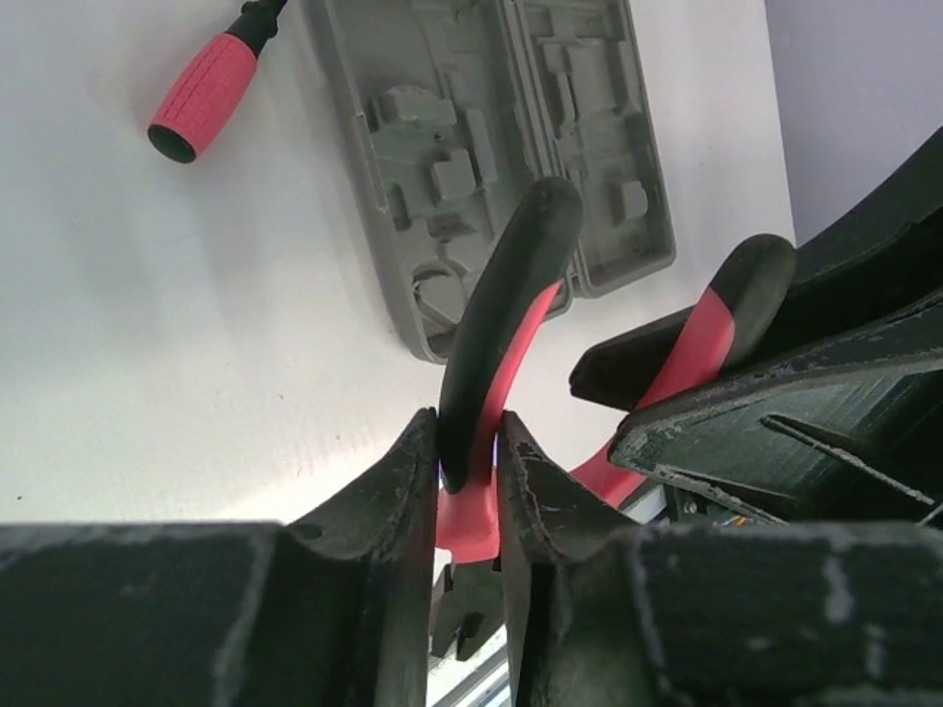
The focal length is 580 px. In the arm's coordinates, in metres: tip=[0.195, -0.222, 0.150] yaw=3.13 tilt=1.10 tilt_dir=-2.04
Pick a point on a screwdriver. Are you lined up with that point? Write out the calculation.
Screwdriver: at (208, 92)
Going straight down, the gripper lands at: (263, 410)
Offset right in the image ≈ -0.031 m
Offset up in the image ≈ 0.126 m
Image right, in the arm's axes = (cos(yaw), sin(yaw)) = (cos(3.13), sin(3.13)) = (-1.000, 0.012)
Image up, in the arm's axes = (-sin(yaw), cos(yaw)) = (-0.012, -1.000)
Move = offset right * image right + offset up * image up = -0.031 * (-1.000, 0.012) + 0.126 * (-0.012, -1.000) = (0.029, -0.126) m
Target = tip + move = (0.195, -0.222) + (0.029, -0.126) = (0.224, -0.348) m
Distance to move = sqrt(0.029^2 + (-0.126)^2) = 0.129 m
Lined up (within 0.02 m)? 0.129 >= 0.02, so no
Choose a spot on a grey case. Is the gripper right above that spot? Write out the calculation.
Grey case: at (466, 99)
Going straight down, the gripper lands at: (263, 410)
Offset right in the image ≈ 0.107 m
Offset up in the image ≈ 0.170 m
Image right, in the arm's axes = (cos(yaw), sin(yaw)) = (cos(3.13), sin(3.13)) = (-1.000, 0.012)
Image up, in the arm's axes = (-sin(yaw), cos(yaw)) = (-0.012, -1.000)
Move = offset right * image right + offset up * image up = 0.107 * (-1.000, 0.012) + 0.170 * (-0.012, -1.000) = (-0.109, -0.169) m
Target = tip + move = (0.195, -0.222) + (-0.109, -0.169) = (0.086, -0.391) m
Distance to move = sqrt((-0.109)^2 + (-0.169)^2) = 0.201 m
Lined up (within 0.02 m)? 0.201 >= 0.02, so no
